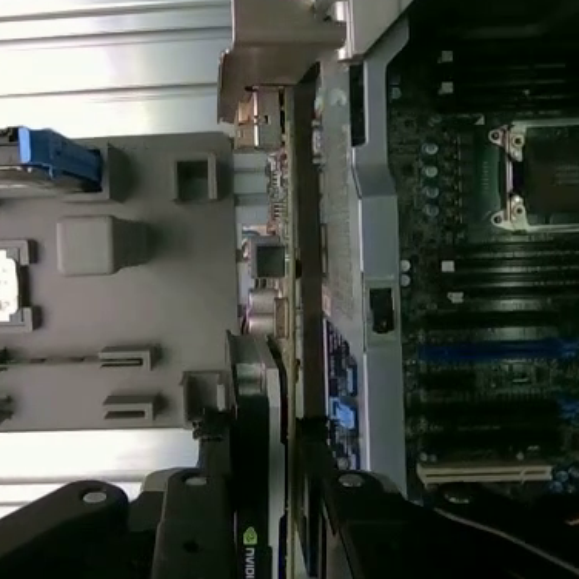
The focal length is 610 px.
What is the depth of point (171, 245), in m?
0.437
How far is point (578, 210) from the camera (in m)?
0.405
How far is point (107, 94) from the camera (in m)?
0.440
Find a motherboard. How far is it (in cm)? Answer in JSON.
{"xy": [556, 163], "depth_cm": 40.4}
